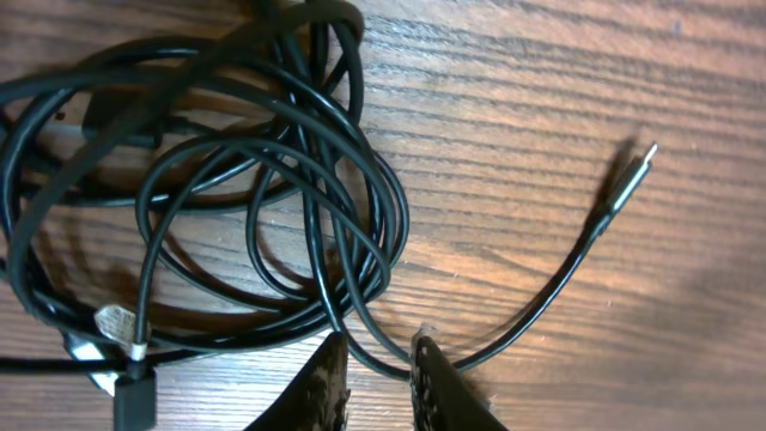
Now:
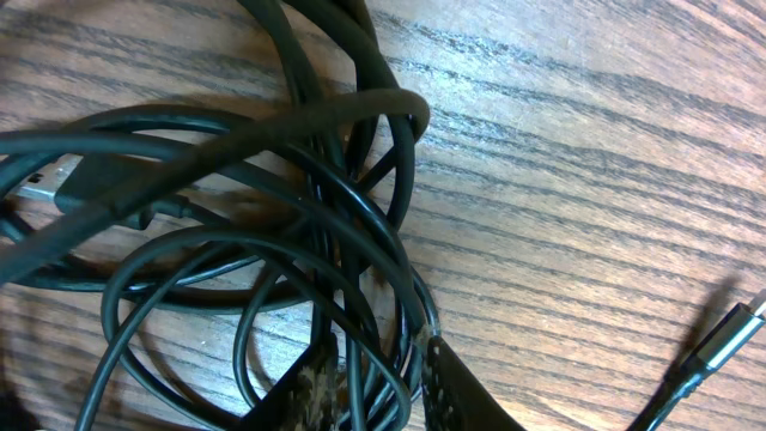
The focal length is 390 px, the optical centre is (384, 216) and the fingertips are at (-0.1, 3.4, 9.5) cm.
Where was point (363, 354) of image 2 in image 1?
[347, 230]
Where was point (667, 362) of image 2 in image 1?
[587, 210]
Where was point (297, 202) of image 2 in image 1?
[278, 109]
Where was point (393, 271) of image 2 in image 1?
[362, 156]
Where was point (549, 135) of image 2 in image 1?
[477, 30]
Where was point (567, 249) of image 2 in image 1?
[502, 126]
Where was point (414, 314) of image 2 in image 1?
[384, 190]
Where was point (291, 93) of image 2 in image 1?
[256, 17]
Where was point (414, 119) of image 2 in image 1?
[351, 24]
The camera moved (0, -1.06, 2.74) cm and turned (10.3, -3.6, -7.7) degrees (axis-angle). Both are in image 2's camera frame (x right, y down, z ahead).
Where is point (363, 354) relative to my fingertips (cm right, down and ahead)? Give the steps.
Match in image 1: (347, 230)
Lens distortion: small
Without the rotation = (347, 230) rotated by (-10.3, 3.6, 7.7) degrees = (365, 297)
Parallax in y = 297 - 354 = -57 px
Pixels from centre = 297 - 216 = 81 px
Depth = (focal length × move down - pixels from centre × move ahead) / parallax = (390 × (-1.06) - 81 × 2.74) / (-57) = (-413.4 - 221.94) / (-57) = -635.34 / (-57) = 11.1 cm
Right of the camera = (x - centre x) × depth / focal length = (363 - 384) × 11.1 / 390 = -0.6 cm
Down from the camera = (y - centre y) × depth / focal length = (354 - 216) × 11.1 / 390 = 3.9 cm
Offset = (right, down, depth) - fingertips = (-0.6, 3.9, 11.1) - (-0.1, 3.4, 9.5) = (-0.5, 0.5, 1.6) cm
Between the fingers? maybe
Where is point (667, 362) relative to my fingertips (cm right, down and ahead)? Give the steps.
Match in image 1: (587, 210)
Lens distortion: small
Without the rotation = (587, 210) rotated by (-10.3, 3.6, 7.7) degrees = (618, 312)
Parallax in y = 312 - 362 = -50 px
Pixels from centre = 312 - 216 = 96 px
Depth = (focal length × move down - pixels from centre × move ahead) / parallax = (390 × (-1.06) - 96 × 2.74) / (-50) = (-413.4 - 263.04) / (-50) = -676.44 / (-50) = 13.5 cm
Right of the camera = (x - centre x) × depth / focal length = (667 - 384) × 13.5 / 390 = 9.8 cm
Down from the camera = (y - centre y) × depth / focal length = (362 - 216) × 13.5 / 390 = 5.1 cm
Offset = (right, down, depth) - fingertips = (9.8, 5.1, 13.5) - (-0.1, 3.4, 9.5) = (9.9, 1.7, 4.0) cm
Between the fingers? no
